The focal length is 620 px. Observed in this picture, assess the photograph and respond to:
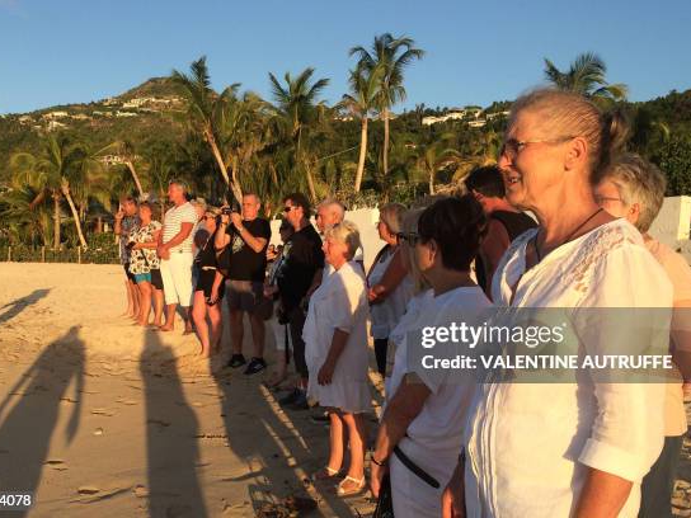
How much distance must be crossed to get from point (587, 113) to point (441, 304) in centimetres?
85

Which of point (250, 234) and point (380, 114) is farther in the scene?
point (380, 114)

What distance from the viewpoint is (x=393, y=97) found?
27.5m

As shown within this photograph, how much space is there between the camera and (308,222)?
568cm

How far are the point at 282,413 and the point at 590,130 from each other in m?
4.33

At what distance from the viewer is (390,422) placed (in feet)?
7.06

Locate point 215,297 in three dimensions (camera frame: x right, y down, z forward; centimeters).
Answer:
(-147, 44, 698)

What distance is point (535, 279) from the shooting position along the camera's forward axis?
1.41 meters

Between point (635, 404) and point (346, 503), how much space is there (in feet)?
8.50

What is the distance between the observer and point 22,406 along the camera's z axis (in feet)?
17.3

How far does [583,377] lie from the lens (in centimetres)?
132

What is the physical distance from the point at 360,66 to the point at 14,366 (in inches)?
894

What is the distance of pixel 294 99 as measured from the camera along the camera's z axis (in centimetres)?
2909

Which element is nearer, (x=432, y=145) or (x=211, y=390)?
(x=211, y=390)

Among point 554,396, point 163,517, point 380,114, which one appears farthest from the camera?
point 380,114

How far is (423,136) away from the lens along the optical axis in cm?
4922

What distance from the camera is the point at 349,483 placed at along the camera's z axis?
11.9ft

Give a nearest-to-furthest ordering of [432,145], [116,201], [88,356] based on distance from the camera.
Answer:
[88,356], [432,145], [116,201]

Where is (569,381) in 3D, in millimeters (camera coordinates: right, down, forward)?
(483, 264, 1341)

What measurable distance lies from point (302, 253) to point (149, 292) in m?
3.93

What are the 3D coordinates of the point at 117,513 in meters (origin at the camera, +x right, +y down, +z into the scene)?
(-1.23, 1.38, 3.33)

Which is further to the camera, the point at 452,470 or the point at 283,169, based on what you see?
the point at 283,169

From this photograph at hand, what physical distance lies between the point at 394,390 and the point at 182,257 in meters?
5.88
